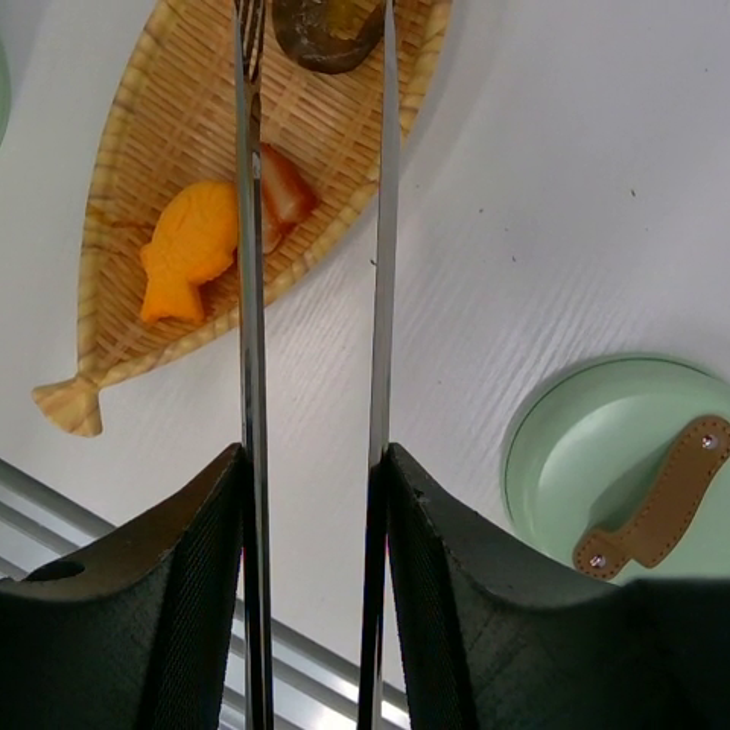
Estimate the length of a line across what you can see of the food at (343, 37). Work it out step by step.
Physical span ≈ 4.1 cm
Endpoints: (277, 37), (380, 37)
Span in the image = 380 - 277 = 103 px
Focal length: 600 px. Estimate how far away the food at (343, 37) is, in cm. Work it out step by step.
Distance = focal length × physical span / span in the image = 600 × 4.1 / 103 = 23.9 cm
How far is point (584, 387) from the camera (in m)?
0.243
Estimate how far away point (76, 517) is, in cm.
30.6
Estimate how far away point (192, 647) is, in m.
0.079
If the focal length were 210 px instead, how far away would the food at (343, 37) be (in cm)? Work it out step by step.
Distance = focal length × physical span / span in the image = 210 × 4.1 / 103 = 8.4 cm
